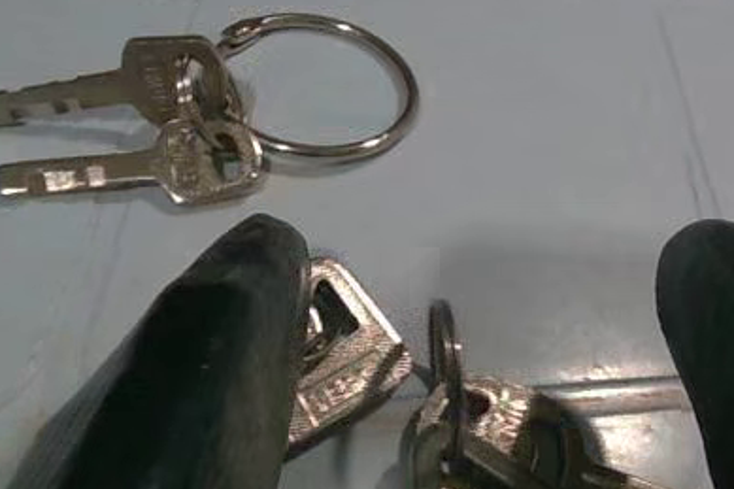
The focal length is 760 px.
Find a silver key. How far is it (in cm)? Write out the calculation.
Position in the image: (185, 161)
Edge pixels: (27, 162), (261, 162)
Apparent size = 261 - 27 = 234 px
Physical size ~ 3.7 cm
Depth = focal length * physical size / apparent size = 760 * 3.7 / 234 = 12.0 cm
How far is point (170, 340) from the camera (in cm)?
6.9
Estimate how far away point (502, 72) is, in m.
0.160
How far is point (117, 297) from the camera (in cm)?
11.4
